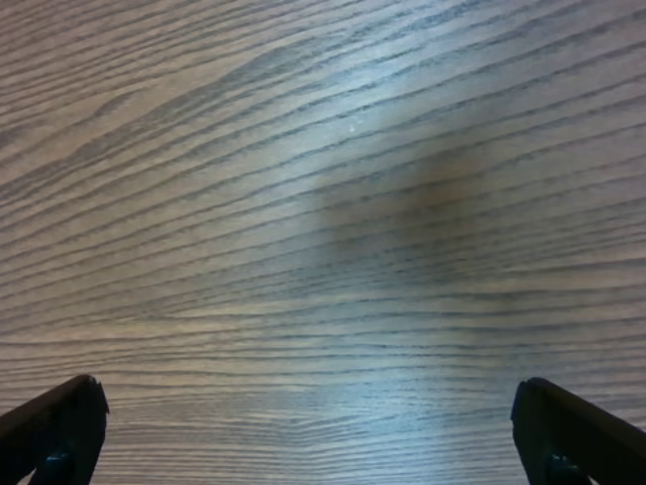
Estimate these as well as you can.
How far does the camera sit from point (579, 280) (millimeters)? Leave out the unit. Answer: 199
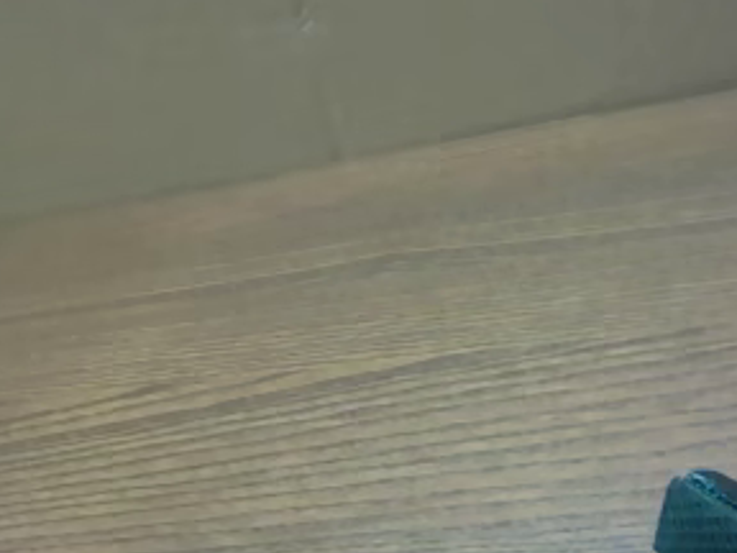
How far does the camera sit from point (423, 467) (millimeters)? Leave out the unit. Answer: 355
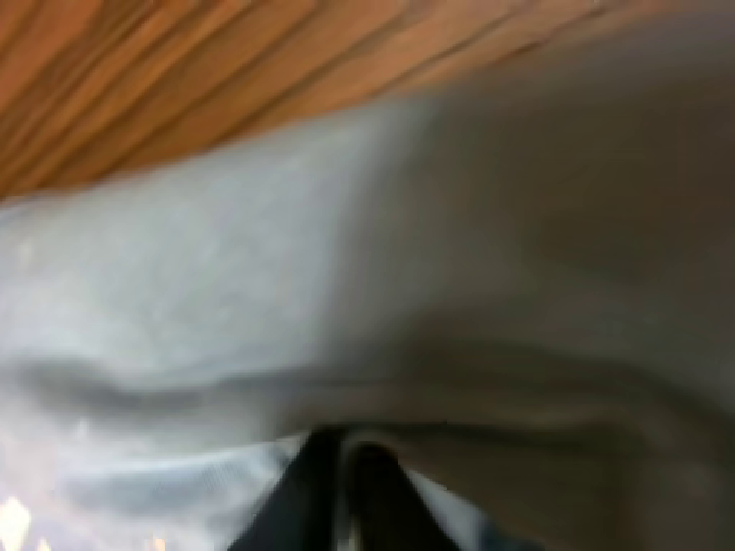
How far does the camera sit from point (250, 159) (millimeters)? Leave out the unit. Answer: 112
